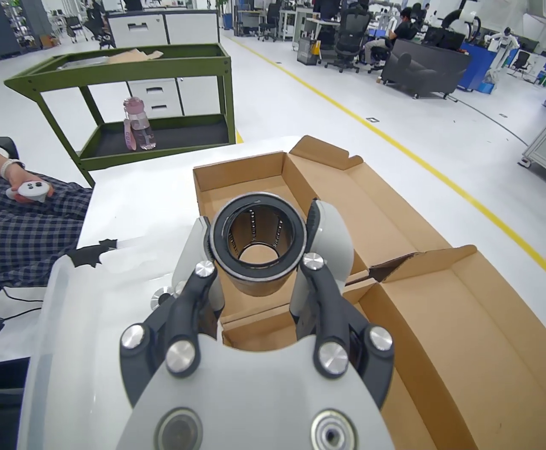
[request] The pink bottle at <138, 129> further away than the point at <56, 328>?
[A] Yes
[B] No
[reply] A
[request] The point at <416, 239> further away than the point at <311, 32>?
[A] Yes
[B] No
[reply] B
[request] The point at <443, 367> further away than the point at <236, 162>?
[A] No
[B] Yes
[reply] A
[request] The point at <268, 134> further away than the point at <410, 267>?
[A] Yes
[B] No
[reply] A
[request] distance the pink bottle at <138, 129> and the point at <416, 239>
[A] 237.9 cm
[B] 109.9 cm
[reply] B
